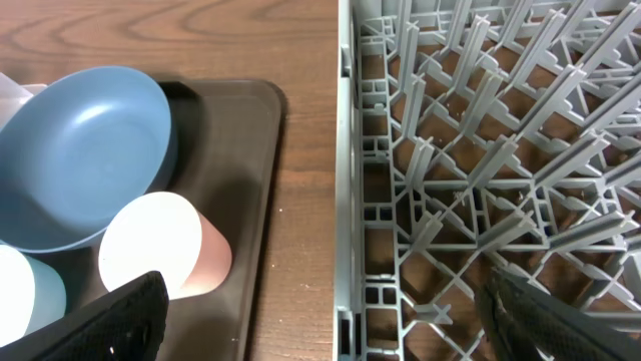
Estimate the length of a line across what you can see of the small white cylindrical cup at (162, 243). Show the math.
Actual span ≈ 9.7 cm
Opposite edges: (103, 236), (230, 253)
Apparent span = √((230 - 103)² + (253 - 236)²) = 128 px
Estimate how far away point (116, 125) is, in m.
0.376
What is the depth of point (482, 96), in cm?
24.5
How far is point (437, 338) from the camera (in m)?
0.250
